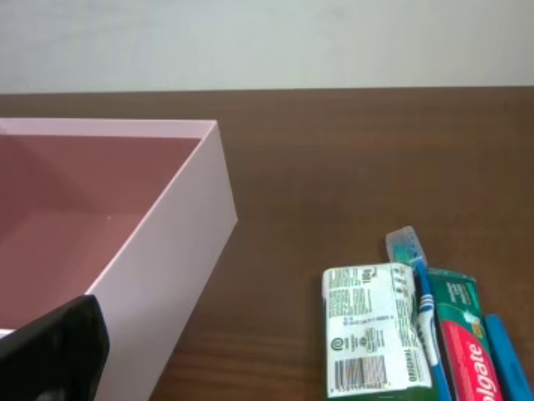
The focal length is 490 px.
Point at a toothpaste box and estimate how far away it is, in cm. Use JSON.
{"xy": [464, 341], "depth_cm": 26.9}
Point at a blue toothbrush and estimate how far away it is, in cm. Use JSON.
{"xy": [404, 247], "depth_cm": 34.6}
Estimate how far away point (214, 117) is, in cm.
58.2
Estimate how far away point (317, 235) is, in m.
0.382
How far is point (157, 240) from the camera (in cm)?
27.0
